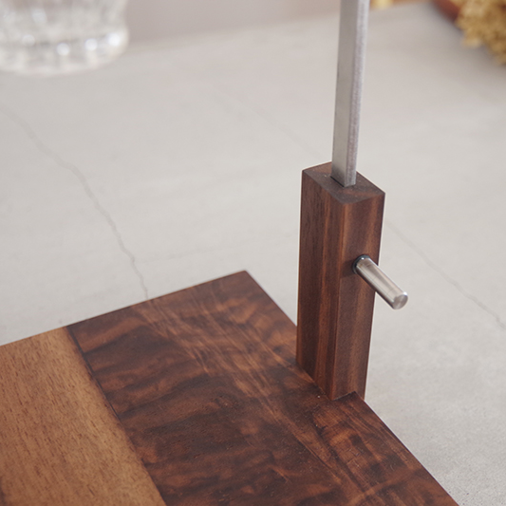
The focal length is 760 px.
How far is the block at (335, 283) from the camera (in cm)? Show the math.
Edge pixels: (330, 165), (323, 391)
Actual size: about 8.4 cm
Size in pixels = sqrt((330 - 323)^2 + (391 - 165)^2) = 226 px
Depth = focal length * actual size / size in pixels = 760 * 8.4 / 226 = 28.2 cm
